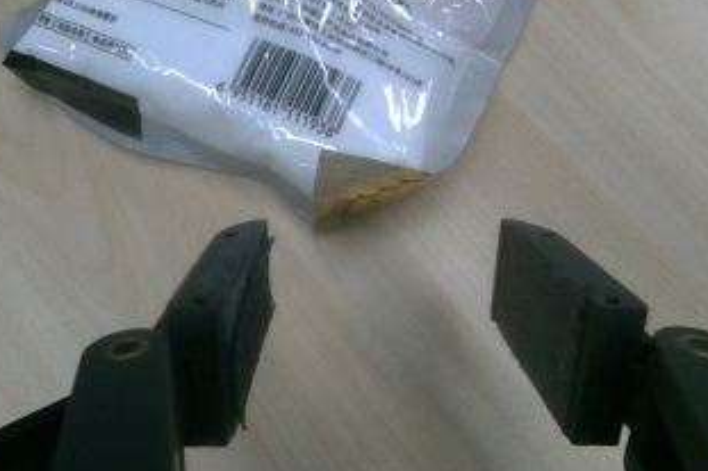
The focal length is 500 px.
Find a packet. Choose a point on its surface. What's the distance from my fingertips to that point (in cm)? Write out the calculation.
Where the fingertips would meet: at (377, 251), depth ≈ 11.2 cm
Packet: at (281, 67), depth ≈ 12.9 cm
Ahead = object depth − fingertip depth = 12.9 − 11.2 = 1.7 cm
Right of the fingertips ≈ -2.4 cm
Down from the fingertips ≈ -4.7 cm
Straight-line distance = √(ahead² + right² + down²) = √(1.7² + (-2.4)² + (-4.7)²) = 5.5 cm
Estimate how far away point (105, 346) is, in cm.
6.4
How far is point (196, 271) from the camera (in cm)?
7.8
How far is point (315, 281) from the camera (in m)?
0.140
